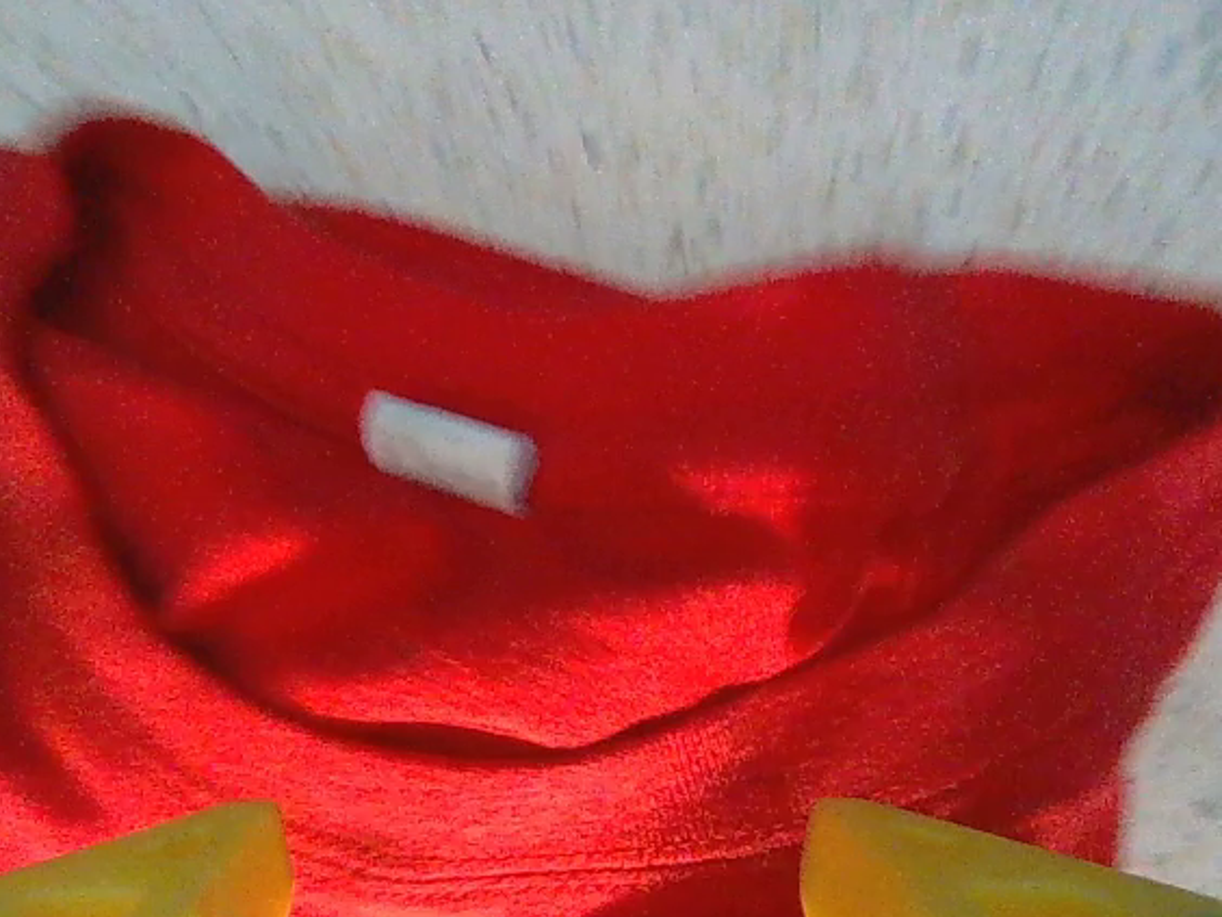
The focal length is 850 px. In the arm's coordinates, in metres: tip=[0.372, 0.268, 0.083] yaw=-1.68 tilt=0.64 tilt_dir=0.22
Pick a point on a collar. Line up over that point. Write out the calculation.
Collar: at (551, 803)
Going straight down, the gripper lands at: (582, 808)
Gap right in the picture ≈ -0.004 m
Gap up in the picture ≈ 0.000 m
Picture right, in the arm's axes = (cos(yaw), sin(yaw)) = (cos(-1.68), sin(-1.68)) = (-0.109, -0.994)
Picture up, in the arm's axes = (-sin(yaw), cos(yaw)) = (0.994, -0.109)
Move = gap right × picture right + gap up × picture up = -0.004 × (-0.109, -0.994) + 0.000 × (0.994, -0.109) = (0.000, 0.004) m
Goal = tip + move = (0.372, 0.268) + (0.000, 0.004) = (0.372, 0.272) m
Distance to move = √(0.000² + 0.004²) = 0.004 m
Lined up before the move (within 0.02 m)? 0.004 < 0.02, so yes
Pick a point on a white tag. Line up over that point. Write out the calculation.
White tag: at (449, 451)
Going straight down, the gripper lands at: (582, 808)
Gap right in the picture ≈ -0.017 m
Gap up in the picture ≈ 0.049 m
Picture right, in the arm's axes = (cos(yaw), sin(yaw)) = (cos(-1.68), sin(-1.68)) = (-0.109, -0.994)
Picture up, in the arm's axes = (-sin(yaw), cos(yaw)) = (0.994, -0.109)
Move = gap right × picture right + gap up × picture up = -0.017 × (-0.109, -0.994) + 0.049 × (0.994, -0.109) = (0.051, 0.012) m
Goal = tip + move = (0.372, 0.268) + (0.051, 0.012) = (0.423, 0.280) m
Distance to move = √(0.051² + 0.012²) = 0.052 m
Lined up before the move (within 0.02 m)? 0.052 ≥ 0.02, so no
